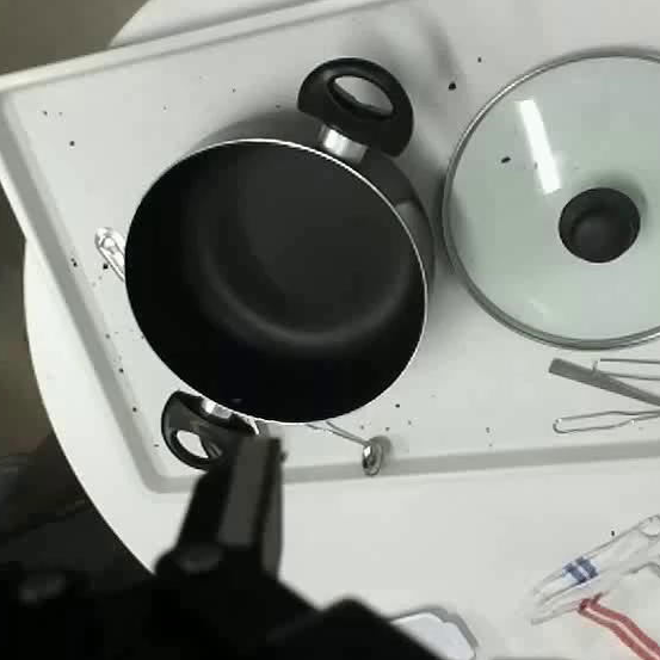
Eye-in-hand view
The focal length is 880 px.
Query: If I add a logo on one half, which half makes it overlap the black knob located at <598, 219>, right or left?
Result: right
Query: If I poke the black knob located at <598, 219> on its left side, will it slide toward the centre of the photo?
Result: no
